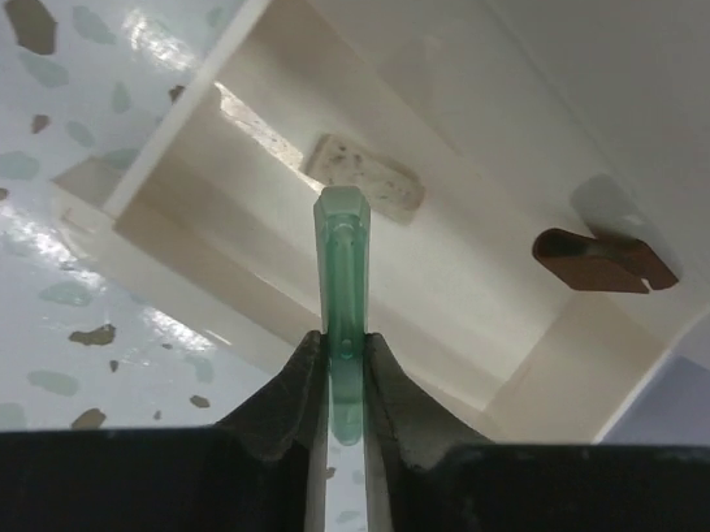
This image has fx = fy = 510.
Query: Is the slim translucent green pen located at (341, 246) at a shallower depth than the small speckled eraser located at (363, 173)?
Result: Yes.
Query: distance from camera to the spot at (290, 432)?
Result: ~7.5 centimeters.
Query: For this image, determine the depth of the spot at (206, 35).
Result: ~21.0 centimeters.
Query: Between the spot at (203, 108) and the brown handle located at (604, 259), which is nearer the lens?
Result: The brown handle located at (604, 259).
